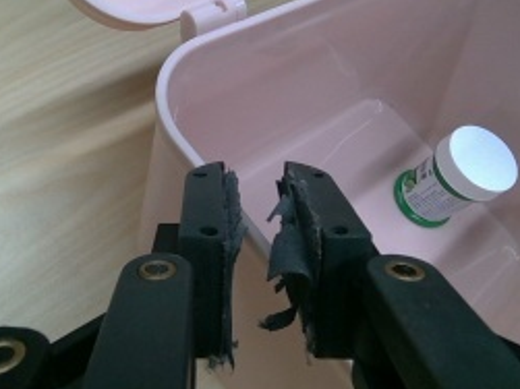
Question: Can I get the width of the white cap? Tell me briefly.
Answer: The white cap: about 1.5 in.

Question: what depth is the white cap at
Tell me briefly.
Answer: It's 9.2 in away.

